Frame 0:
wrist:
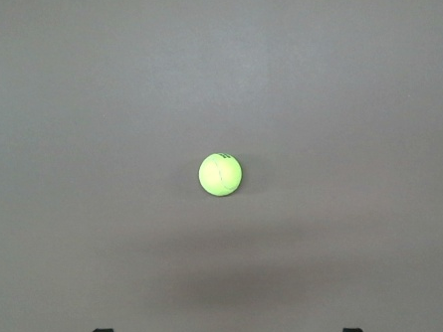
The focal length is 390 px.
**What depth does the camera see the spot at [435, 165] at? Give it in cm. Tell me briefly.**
Approximately 61.0 cm.

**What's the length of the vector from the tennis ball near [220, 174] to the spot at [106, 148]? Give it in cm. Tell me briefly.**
I get 19.8 cm.

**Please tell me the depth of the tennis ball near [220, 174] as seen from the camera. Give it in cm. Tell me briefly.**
It's 58.0 cm away.

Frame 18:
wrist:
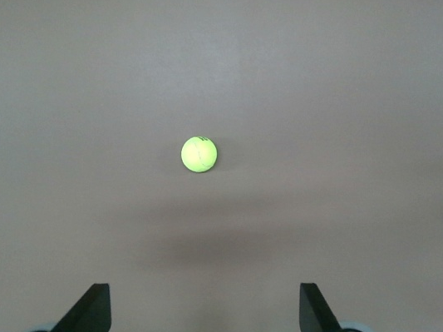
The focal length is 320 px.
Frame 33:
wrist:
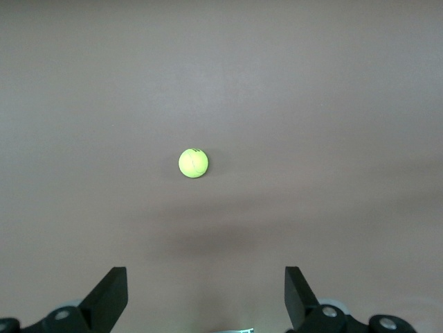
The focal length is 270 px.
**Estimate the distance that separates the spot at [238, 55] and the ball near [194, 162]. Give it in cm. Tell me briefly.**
26.3 cm

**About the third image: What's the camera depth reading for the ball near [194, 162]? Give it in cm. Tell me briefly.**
Roughly 58.4 cm from the viewpoint.

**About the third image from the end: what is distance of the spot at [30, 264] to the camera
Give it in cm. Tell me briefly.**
The spot at [30, 264] sits about 67.0 cm away.

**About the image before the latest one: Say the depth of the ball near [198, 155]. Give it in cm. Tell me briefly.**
Roughly 57.9 cm from the viewpoint.

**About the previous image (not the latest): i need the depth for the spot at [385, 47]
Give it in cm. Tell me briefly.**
I'd say 60.5 cm.

